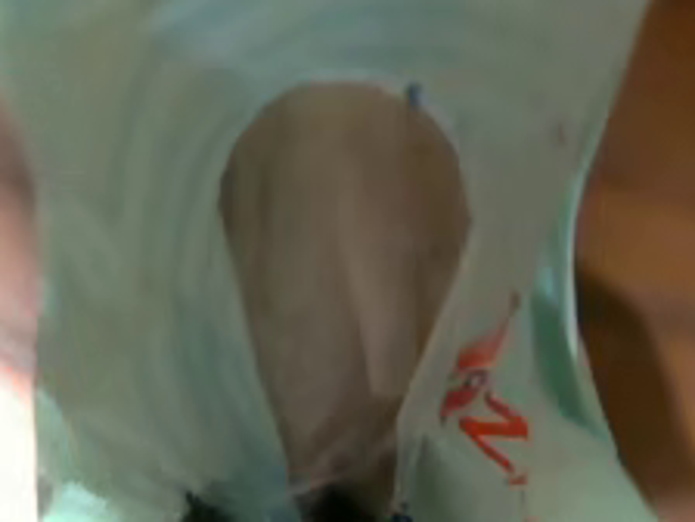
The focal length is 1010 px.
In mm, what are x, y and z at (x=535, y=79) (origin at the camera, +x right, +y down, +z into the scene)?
(18, -18, 102)

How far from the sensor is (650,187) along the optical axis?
4.38 inches

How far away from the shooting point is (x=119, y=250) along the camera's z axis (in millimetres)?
101

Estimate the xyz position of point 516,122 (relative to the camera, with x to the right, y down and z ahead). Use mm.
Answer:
(17, -14, 103)

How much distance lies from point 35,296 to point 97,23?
0.100 ft

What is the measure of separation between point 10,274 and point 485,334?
0.05m

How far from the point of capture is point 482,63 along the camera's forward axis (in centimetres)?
10.0

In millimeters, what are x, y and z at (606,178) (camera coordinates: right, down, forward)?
(27, -9, 110)

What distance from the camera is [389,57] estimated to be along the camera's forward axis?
0.10 meters

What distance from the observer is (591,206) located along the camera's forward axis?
11.1 centimetres

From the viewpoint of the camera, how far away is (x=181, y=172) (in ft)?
0.33

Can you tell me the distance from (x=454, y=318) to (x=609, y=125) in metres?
0.03

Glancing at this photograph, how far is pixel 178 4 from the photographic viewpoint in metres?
0.10

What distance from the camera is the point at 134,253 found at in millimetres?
101

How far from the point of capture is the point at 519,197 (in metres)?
0.10

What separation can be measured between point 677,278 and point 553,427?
0.071 feet
